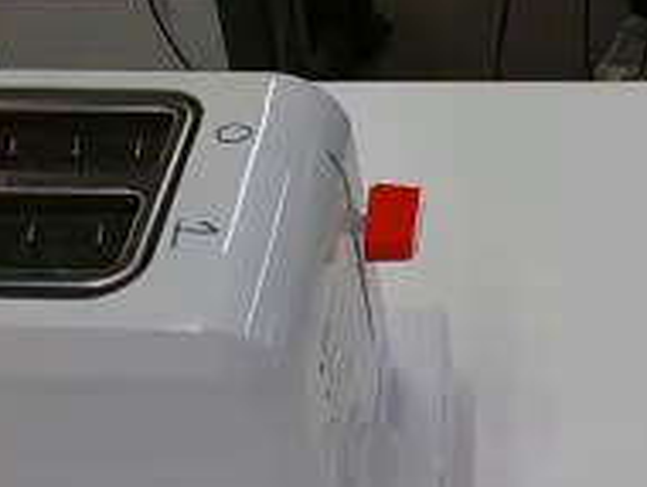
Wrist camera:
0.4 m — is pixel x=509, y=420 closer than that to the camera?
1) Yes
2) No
2
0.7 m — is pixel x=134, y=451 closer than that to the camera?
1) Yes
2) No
1
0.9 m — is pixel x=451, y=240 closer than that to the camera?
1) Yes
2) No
1
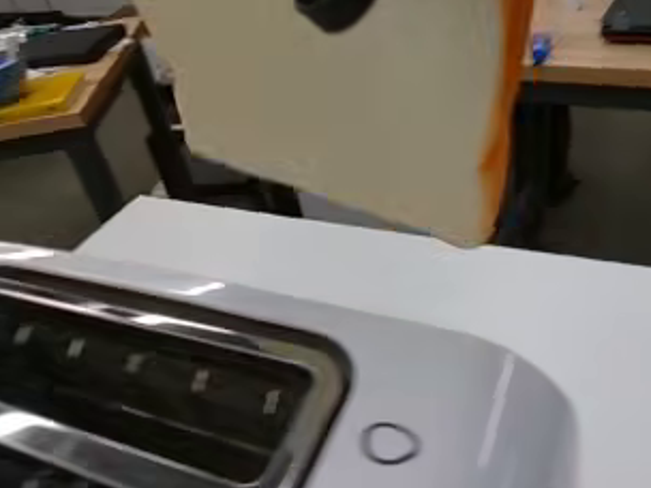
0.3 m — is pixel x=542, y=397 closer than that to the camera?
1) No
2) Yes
2
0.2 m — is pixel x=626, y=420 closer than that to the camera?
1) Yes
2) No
2
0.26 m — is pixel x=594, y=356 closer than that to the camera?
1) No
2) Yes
1
